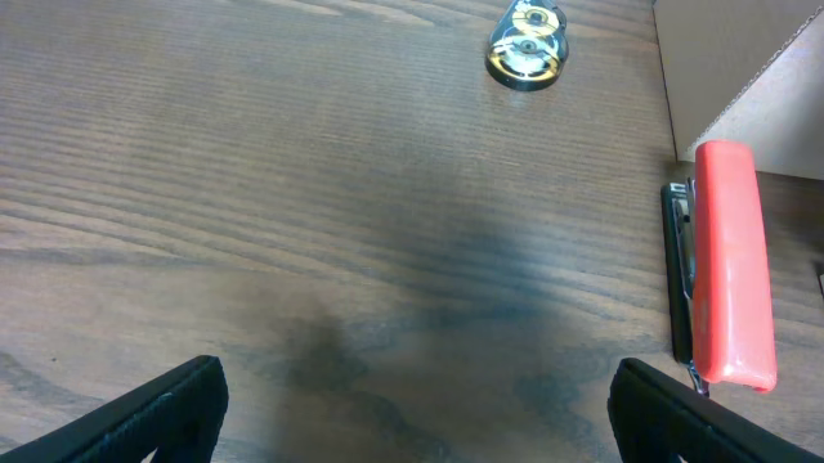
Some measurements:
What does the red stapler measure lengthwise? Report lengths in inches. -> 3.9 in
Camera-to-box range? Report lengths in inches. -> 7.2 in
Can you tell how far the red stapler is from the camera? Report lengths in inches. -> 6.4 in
